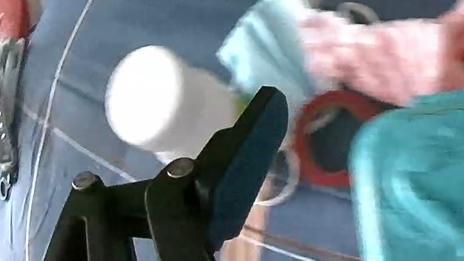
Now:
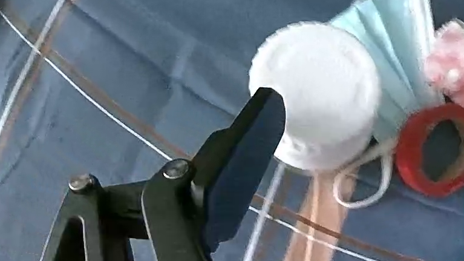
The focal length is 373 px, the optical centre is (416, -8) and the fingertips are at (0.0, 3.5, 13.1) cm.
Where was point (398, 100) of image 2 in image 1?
[289, 97]
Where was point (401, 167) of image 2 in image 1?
[304, 161]
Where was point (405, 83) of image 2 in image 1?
[295, 78]
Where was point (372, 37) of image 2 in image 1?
[258, 43]
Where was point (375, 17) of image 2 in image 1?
[258, 25]
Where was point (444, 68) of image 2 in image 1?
[322, 56]
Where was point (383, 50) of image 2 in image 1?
[268, 53]
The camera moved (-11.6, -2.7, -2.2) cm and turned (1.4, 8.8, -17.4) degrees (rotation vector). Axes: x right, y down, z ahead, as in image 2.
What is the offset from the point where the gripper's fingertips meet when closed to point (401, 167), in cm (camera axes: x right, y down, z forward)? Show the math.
In image 1: (304, 161)
Lens distortion: too large to triangulate
Depth ~ 19.9 cm
Right of the camera ~ -0.8 cm
Down from the camera ~ 10.1 cm
Offset = (right, down, depth) - fingertips = (-0.8, 10.1, 19.9) - (0.0, 3.5, 13.1) = (-0.8, 6.6, 6.8) cm
Between the fingers? no
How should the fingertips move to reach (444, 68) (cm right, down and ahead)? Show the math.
In image 1: (322, 56)
Lens distortion: small
Corrected for the turn = (322, 56) rotated by (-1.4, -8.8, 17.4) degrees = (241, 27)
Disparity in x = 241 - 444 = -203 px
Pixels from centre = 241 - 416 = -175 px
Depth = (focal length * move right - pixels from centre * move ahead) / disparity = (373 * (-11.6) - (-175) * (-2.2)) / (-203) = (-4326.8 - 385) / (-203) = -4711.8 / (-203) = 23.2 cm
Right of the camera = (x - centre x) * depth / focal length = (444 - 416) * 23.2 / 373 = 1.7 cm
Down from the camera = (y - centre y) * depth / focal length = (68 - (-8)) * 23.2 / 373 = 4.7 cm
Offset = (right, down, depth) - fingertips = (1.7, 4.7, 23.2) - (0.0, 3.5, 13.1) = (1.7, 1.2, 10.1) cm
Between the fingers? no
